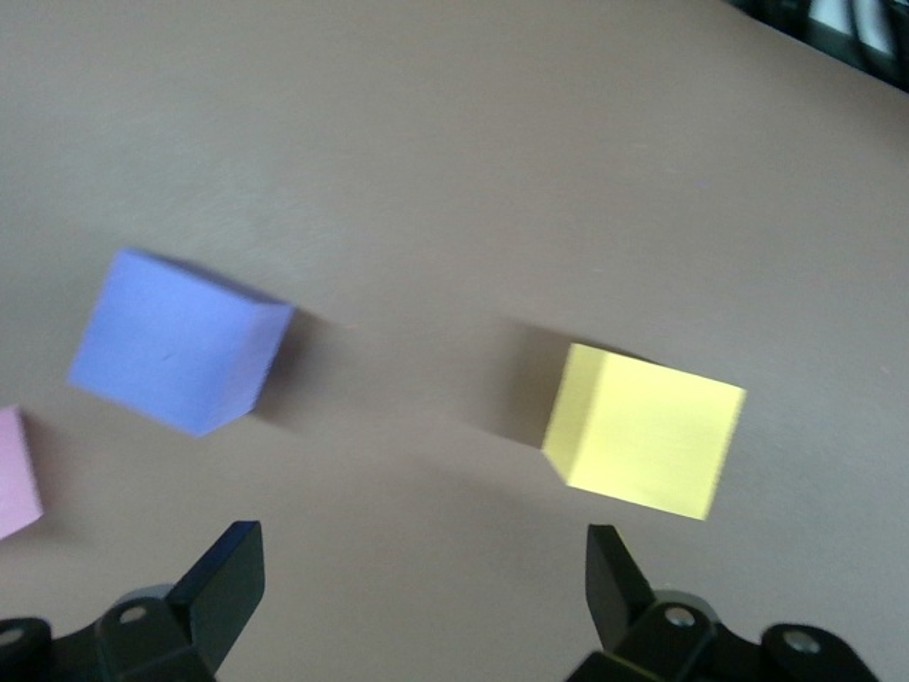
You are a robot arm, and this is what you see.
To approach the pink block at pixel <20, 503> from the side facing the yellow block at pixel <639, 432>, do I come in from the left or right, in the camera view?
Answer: right
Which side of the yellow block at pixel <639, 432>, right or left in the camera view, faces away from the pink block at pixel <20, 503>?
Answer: right
